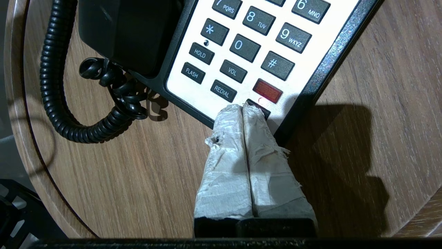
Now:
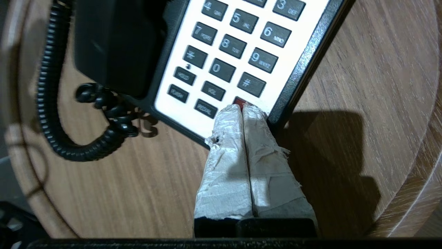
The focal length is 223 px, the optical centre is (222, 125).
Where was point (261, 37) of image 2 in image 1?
[293, 10]
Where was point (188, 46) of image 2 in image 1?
[207, 19]
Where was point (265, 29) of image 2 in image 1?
[299, 1]
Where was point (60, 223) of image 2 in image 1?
[62, 206]
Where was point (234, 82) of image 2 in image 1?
[258, 62]
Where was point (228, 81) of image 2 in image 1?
[251, 60]
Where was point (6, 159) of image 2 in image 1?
[10, 138]
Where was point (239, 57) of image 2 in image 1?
[265, 33]
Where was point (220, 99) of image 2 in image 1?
[241, 81]
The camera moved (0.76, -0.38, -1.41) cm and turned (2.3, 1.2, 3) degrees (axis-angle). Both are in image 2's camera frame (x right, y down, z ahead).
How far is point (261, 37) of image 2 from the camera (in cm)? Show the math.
In image 1: (293, 10)
Lens distortion: small
With the camera's turn undone = (293, 10) rotated by (-2.3, -1.2, -3) degrees = (281, 18)
Parallax in x = 281 − 261 = 20 px
Pixels from centre = 281 − 222 = 59 px
Depth = (focal length × move right − pixels from centre × move ahead) / parallax = (223 × 0.76 − 59 × (-1.41)) / 20 = (169.48 − (-83.19)) / 20 = 252.67 / 20 = 12.6 cm
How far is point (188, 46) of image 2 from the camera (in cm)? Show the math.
In image 1: (207, 19)
Lens distortion: small
With the camera's turn undone = (207, 19) rotated by (-2.3, -1.2, -3) degrees = (197, 31)
Parallax in y = 31 − 46 = -15 px
Pixels from centre = 31 − 125 = -94 px
Depth = (focal length × move down − pixels from centre × move ahead) / parallax = (223 × (-0.38) − (-94) × (-1.41)) / (-15) = (-84.74 − 132.54) / (-15) = -217.28 / (-15) = 14.5 cm
